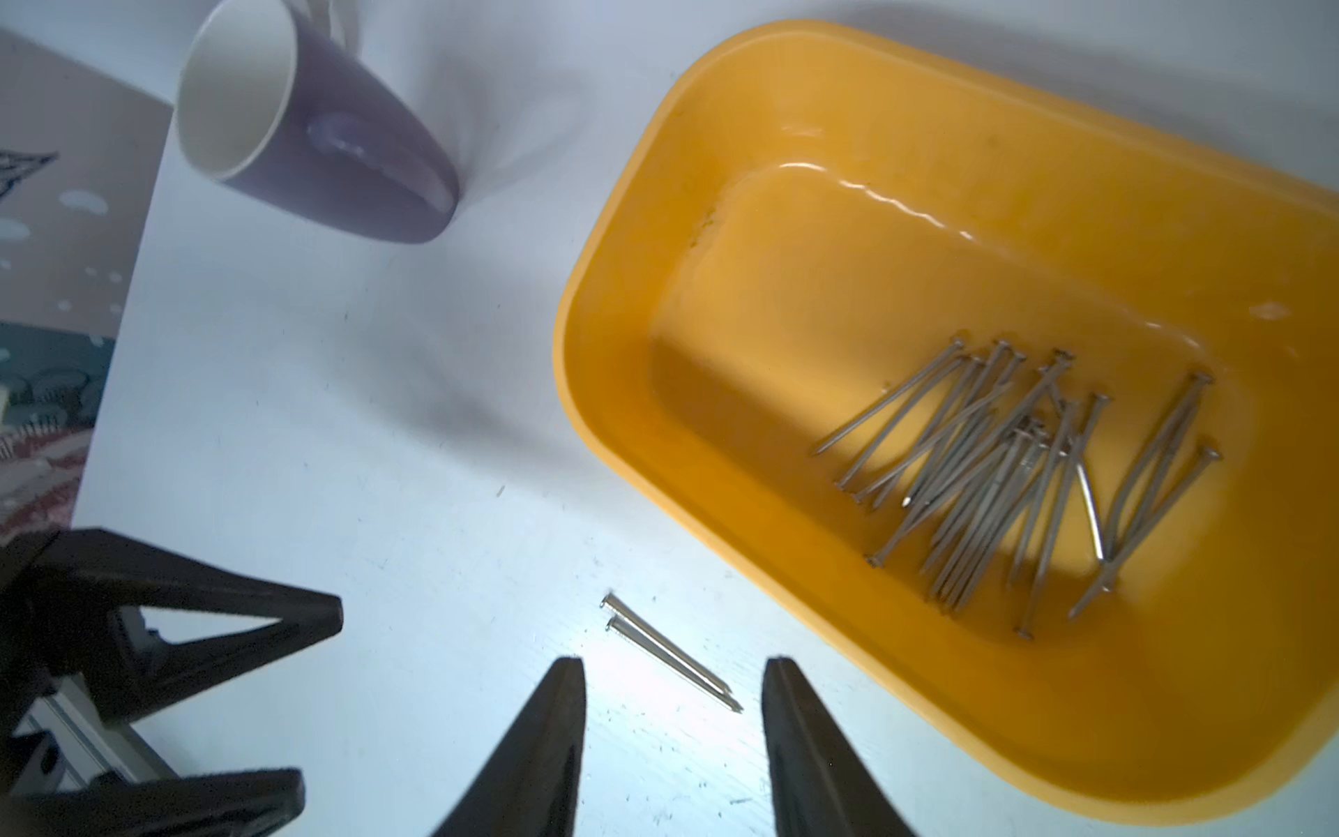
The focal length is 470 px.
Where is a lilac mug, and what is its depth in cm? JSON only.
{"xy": [295, 129], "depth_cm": 19.5}
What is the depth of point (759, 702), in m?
0.214
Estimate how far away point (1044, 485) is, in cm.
18.0
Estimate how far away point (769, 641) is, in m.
0.214
